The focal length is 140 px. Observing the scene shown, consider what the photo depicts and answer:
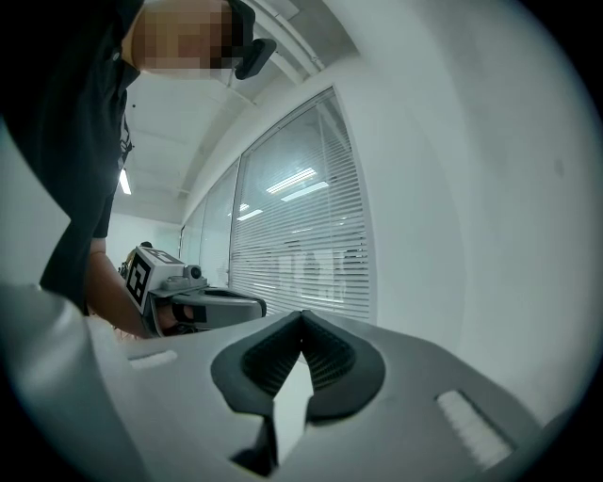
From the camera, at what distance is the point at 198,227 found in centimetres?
212.7

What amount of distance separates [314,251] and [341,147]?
1.705ft

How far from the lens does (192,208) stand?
110.23 inches

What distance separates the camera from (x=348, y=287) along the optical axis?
20.60 inches

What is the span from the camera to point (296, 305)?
0.664 metres

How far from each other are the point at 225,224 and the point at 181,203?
4640 mm

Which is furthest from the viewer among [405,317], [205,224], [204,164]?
[204,164]

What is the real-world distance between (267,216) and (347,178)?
53.5 centimetres

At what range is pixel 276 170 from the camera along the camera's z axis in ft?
2.926

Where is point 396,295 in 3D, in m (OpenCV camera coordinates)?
(0.311, 0.184, 0.402)

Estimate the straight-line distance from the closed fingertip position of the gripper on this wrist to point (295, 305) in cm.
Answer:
62.4

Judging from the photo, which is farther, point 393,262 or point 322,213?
point 322,213

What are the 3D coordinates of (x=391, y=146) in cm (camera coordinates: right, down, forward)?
(35.9, -37.5, 45.5)

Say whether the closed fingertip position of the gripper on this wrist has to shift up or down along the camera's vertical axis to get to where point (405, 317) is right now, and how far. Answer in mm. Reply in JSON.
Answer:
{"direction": "down", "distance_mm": 203}

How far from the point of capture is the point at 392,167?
0.453 metres

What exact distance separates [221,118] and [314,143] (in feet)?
7.442

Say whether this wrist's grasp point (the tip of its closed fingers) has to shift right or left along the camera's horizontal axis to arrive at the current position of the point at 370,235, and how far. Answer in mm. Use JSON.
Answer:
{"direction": "right", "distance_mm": 254}

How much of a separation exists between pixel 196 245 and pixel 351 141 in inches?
101.23

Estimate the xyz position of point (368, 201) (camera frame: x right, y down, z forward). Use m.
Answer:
(0.254, -0.143, 0.502)

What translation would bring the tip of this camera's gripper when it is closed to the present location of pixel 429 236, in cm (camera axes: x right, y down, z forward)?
(40.8, -6.2, 25.5)

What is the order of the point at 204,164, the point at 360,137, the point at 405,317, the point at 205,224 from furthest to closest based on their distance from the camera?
1. the point at 204,164
2. the point at 205,224
3. the point at 360,137
4. the point at 405,317

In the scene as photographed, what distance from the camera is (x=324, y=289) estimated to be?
0.583m

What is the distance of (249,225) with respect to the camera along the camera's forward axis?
39.62 inches

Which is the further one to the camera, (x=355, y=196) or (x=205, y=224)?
(x=205, y=224)

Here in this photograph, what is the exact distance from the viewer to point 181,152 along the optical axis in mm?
2094

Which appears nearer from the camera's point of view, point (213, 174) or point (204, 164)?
point (213, 174)

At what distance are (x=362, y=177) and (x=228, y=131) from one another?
2626 mm
